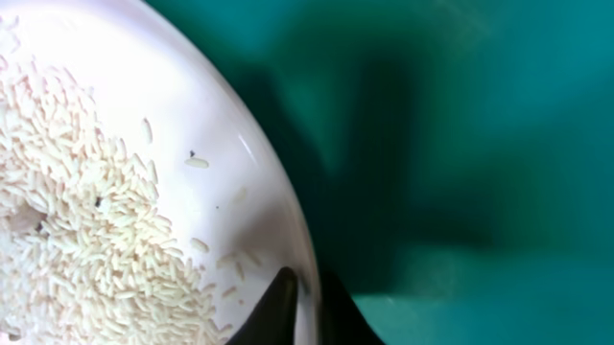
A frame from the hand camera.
(1) What's the depth to the surface at (x=293, y=157)?
(A) 2.8 cm
(B) 5.1 cm
(C) 9.2 cm
(D) 1.6 cm
Solution: C
(2) please estimate depth for the surface at (x=389, y=169)
(A) 5.5 cm
(B) 8.7 cm
(C) 22.0 cm
(D) 13.9 cm
Solution: B
(3) Report the depth value at the surface at (x=248, y=200).
(A) 1.9 cm
(B) 5.6 cm
(C) 9.5 cm
(D) 3.3 cm
Solution: C
(4) The surface at (x=512, y=143) closer than the surface at (x=233, y=280)?
(A) Yes
(B) No
Solution: A
(5) Can you tell if the surface at (x=335, y=34) is more than 14 cm away from the camera?
(A) Yes
(B) No
Solution: B
(6) the depth at the surface at (x=110, y=96)?
(A) 9.2 cm
(B) 5.0 cm
(C) 2.8 cm
Solution: A
(7) Next, the distance between the surface at (x=233, y=280) and the surface at (x=335, y=34).
(A) 8.0 cm
(B) 4.1 cm
Solution: A
